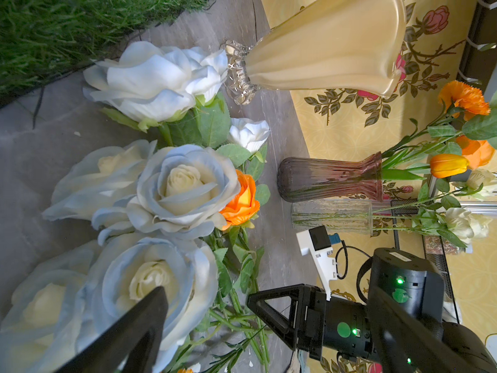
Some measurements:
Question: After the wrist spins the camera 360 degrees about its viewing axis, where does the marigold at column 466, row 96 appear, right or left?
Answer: right

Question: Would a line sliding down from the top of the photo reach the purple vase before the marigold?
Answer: no

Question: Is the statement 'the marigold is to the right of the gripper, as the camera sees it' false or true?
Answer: true

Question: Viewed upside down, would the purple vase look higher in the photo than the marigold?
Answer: yes

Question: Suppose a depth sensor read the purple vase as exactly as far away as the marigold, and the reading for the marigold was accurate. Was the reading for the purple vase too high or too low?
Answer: too low

